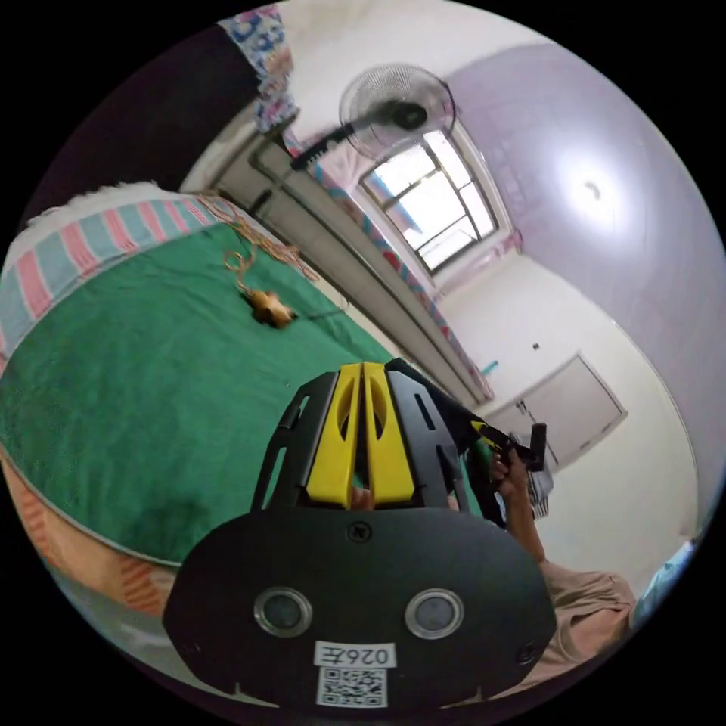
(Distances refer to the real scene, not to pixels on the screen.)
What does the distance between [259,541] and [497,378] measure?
11.252ft

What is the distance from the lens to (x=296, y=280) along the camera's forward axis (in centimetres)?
62.1

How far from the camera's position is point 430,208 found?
280.2 cm

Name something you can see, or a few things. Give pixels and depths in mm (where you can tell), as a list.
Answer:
- wooden plug block (268, 308): 402 mm
- black pants (465, 423)
- green blanket (128, 378)

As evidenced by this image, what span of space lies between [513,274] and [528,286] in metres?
0.451

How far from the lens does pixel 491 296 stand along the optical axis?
3.383 metres

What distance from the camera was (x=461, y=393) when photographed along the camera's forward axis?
8.526 feet

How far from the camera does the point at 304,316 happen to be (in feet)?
1.874

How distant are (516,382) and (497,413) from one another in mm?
533

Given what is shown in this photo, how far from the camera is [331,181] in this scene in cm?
84.3

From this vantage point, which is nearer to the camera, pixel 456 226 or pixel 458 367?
pixel 458 367

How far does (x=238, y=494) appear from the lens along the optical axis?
19.3 centimetres

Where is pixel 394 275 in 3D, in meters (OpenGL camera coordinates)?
(0.189, 0.618, -1.319)

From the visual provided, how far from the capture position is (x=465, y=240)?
3.274 meters

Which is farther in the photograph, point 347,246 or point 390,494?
point 347,246

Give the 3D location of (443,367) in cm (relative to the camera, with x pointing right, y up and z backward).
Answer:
(81.0, 1.7, -212.7)

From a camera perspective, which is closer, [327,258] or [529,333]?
[327,258]

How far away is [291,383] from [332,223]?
1.066 metres
